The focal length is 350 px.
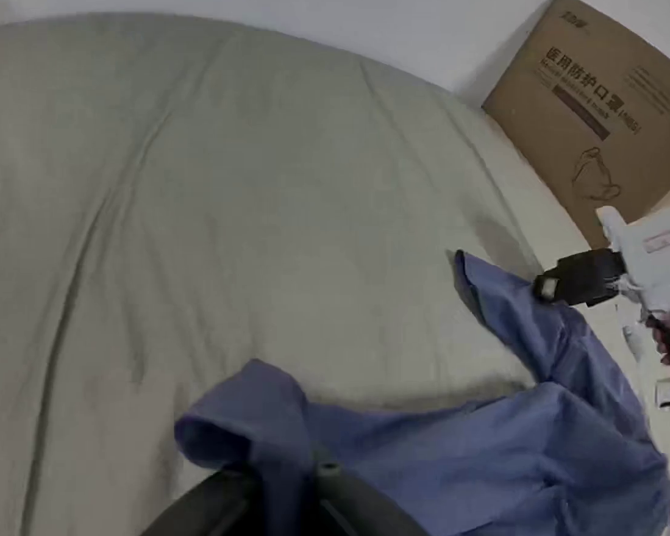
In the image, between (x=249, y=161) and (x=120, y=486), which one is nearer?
(x=120, y=486)

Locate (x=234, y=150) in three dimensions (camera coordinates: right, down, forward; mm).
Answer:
(-95, -117, 318)

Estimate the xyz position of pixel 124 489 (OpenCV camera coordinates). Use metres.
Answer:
(-0.102, 0.109, 0.125)

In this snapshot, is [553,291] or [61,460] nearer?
[61,460]

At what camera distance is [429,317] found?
28.6cm

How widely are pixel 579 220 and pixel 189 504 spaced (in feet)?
3.036

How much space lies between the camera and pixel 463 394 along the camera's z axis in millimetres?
252

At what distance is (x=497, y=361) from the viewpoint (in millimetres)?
292

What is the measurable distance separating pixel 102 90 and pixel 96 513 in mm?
418

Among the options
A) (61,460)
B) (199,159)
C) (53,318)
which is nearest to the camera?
(61,460)

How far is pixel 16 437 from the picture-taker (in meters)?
0.111

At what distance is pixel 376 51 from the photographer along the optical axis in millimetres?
793

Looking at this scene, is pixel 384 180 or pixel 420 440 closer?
pixel 420 440

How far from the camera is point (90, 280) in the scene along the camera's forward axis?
18.2 centimetres

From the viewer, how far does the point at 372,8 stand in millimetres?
695

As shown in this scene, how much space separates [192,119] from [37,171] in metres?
0.167

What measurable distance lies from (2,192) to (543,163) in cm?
105.7

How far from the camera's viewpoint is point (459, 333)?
29.1 cm

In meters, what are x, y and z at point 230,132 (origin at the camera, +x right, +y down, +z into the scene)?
(-0.104, -0.144, 0.334)

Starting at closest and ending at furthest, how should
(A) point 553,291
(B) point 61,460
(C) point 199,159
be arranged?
1. (B) point 61,460
2. (C) point 199,159
3. (A) point 553,291

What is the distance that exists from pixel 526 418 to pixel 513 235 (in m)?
0.310

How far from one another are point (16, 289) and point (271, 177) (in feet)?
0.758

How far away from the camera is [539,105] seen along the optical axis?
0.812 m
